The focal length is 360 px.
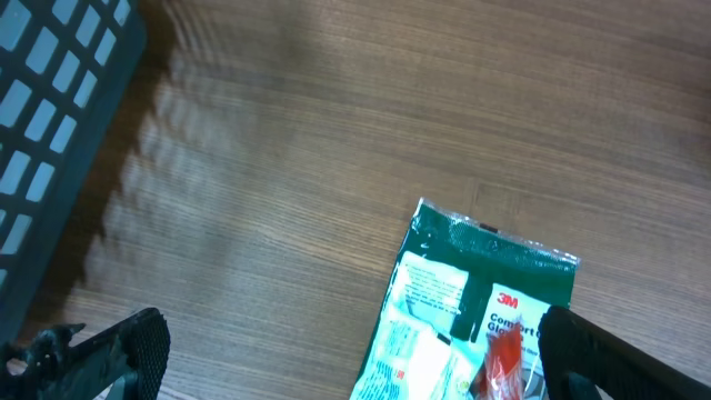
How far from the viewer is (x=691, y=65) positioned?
0.34m

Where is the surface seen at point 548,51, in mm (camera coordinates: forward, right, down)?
(343, 183, -143)

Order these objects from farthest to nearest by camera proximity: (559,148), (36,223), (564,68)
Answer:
(564,68)
(559,148)
(36,223)

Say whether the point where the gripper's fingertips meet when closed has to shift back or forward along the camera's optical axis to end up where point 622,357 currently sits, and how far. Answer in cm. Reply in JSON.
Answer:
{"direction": "back", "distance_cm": 2.6}

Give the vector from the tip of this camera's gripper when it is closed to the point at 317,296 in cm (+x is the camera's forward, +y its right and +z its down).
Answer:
(18.5, -3.0, 4.0)

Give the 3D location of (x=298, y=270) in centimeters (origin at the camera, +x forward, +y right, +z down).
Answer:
(28.5, -4.7, 5.5)

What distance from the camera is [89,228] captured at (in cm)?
28.6

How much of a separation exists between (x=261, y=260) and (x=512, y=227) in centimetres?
20.7

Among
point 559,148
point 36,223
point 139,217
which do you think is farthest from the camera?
point 559,148

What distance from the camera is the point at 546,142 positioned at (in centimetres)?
31.9

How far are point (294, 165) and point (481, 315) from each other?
0.19 m

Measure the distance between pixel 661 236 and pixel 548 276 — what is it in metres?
0.11

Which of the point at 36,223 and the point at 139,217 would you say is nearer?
the point at 36,223

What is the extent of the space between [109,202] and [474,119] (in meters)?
0.32

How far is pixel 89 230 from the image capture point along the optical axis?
28.6cm

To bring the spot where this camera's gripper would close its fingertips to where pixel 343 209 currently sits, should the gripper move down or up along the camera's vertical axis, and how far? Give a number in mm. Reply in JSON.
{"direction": "up", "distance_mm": 27}

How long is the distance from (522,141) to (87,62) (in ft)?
1.14

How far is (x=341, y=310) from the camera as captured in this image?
279 millimetres

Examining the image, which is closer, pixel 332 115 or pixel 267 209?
pixel 267 209

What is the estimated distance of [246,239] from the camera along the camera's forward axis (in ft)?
0.95

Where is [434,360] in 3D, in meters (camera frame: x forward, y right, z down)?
(0.257, 0.055, 0.114)

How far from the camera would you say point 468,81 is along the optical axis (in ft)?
1.09

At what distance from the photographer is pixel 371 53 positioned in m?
0.33

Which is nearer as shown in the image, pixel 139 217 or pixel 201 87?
pixel 139 217

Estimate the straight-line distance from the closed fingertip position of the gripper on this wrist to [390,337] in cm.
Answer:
18.0

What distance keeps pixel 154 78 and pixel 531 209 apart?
34.9 cm

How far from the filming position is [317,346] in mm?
272
